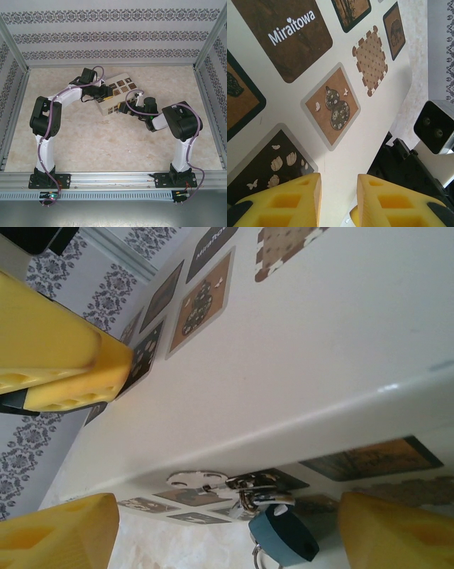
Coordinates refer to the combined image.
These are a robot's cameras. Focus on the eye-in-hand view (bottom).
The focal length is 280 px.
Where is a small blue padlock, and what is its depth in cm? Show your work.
Pixel: (282, 534)
Endpoints: (264, 551), (304, 524)
Size in the image = √((304 − 264)² + (551 − 524)²) = 48 px
True size ≈ 2.0 cm
Depth = focal length × true size ÷ size in the image = 280 × 2.0 ÷ 48 = 11.7 cm
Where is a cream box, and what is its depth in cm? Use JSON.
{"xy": [298, 348], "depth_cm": 5.7}
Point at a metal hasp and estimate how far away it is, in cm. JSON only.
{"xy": [244, 485], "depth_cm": 8.4}
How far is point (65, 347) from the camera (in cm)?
9.9
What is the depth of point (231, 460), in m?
0.068
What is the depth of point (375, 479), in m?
0.080
